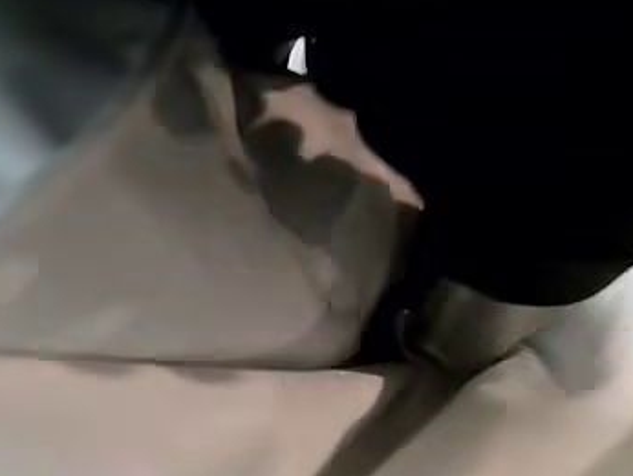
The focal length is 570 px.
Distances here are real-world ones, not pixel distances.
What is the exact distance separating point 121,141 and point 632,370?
11.7 cm

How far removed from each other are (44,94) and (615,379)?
12.8 centimetres

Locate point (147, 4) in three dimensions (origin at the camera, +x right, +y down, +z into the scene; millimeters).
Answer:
(-24, -32, 83)

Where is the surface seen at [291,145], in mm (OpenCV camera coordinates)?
(-6, -19, 128)

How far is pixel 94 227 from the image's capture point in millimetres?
96

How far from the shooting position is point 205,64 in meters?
0.10

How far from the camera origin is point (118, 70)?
0.09 metres

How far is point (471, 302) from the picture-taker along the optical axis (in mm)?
124

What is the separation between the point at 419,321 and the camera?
0.13 m

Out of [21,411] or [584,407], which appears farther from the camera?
[584,407]

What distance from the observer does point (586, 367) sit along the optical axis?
0.437ft

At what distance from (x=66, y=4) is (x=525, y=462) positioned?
0.12 metres

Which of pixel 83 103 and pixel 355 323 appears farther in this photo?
pixel 355 323

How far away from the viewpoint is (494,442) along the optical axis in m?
0.13

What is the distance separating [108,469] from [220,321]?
0.118ft

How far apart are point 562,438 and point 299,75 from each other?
0.319 ft

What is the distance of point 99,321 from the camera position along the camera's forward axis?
0.10 metres

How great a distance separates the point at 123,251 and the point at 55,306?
0.02 metres

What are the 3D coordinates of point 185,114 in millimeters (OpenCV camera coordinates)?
(-22, -20, 97)

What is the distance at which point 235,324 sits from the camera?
11.0 cm
